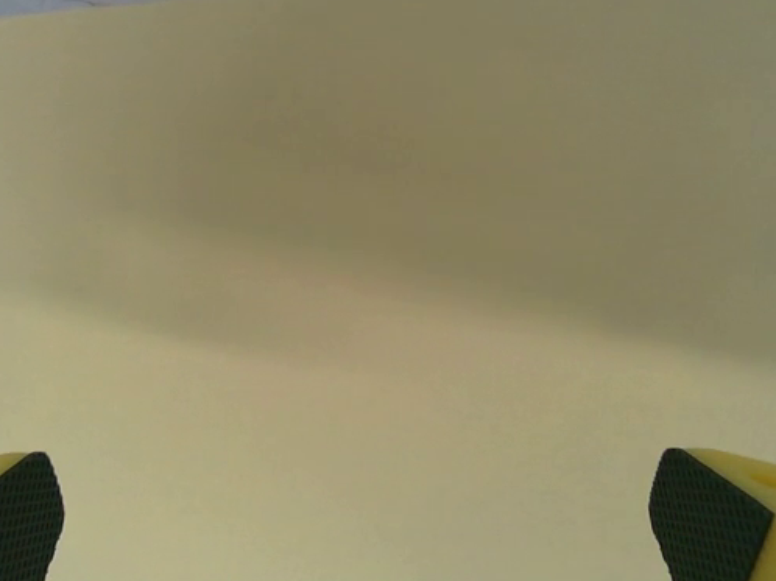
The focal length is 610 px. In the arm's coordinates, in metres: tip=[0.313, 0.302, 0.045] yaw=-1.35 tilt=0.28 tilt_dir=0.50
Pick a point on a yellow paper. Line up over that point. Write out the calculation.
Yellow paper: at (354, 284)
Where the gripper would land: (366, 392)
Offset right in the image ≈ -0.002 m
Offset up in the image ≈ 0.023 m
Image right, in the arm's axes = (cos(yaw), sin(yaw)) = (cos(-1.35), sin(-1.35)) = (0.219, -0.976)
Image up, in the arm's axes = (-sin(yaw), cos(yaw)) = (0.976, 0.219)
Move = offset right × image right + offset up × image up = -0.002 × (0.219, -0.976) + 0.023 × (0.976, 0.219) = (0.022, 0.007) m
Target = tip + move = (0.313, 0.302) + (0.022, 0.007) = (0.335, 0.309) m
Length of the move = √(0.022² + 0.007²) = 0.023 m
Lined up to begin with (within 0.02 m)? 0.023 ≥ 0.02, so no
